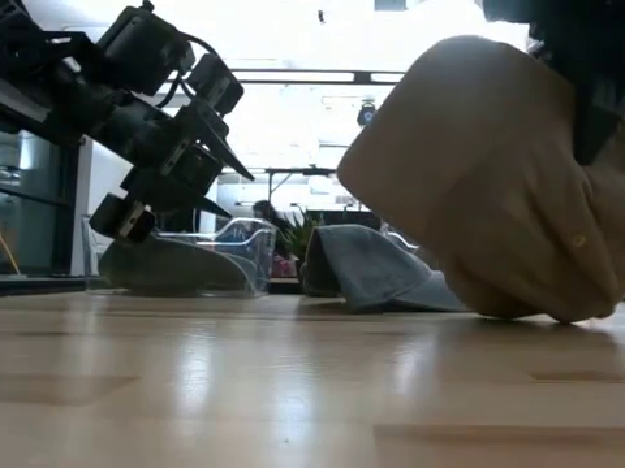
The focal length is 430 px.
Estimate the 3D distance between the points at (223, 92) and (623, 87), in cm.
32.8
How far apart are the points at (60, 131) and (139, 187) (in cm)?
13.8
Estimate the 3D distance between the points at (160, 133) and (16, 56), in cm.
14.1
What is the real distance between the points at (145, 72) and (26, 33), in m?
0.099
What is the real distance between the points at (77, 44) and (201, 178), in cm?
15.8
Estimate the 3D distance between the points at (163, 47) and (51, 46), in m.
0.093
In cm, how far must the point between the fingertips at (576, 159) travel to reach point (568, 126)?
2.2
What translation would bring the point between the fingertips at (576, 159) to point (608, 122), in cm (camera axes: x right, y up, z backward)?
1.8, 2.2, 0.5
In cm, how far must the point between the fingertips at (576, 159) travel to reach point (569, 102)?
4.1
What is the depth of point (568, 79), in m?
0.289
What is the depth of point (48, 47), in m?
0.379
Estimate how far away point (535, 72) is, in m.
0.300
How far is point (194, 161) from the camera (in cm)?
43.3
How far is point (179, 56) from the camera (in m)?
0.429
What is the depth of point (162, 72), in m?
0.421
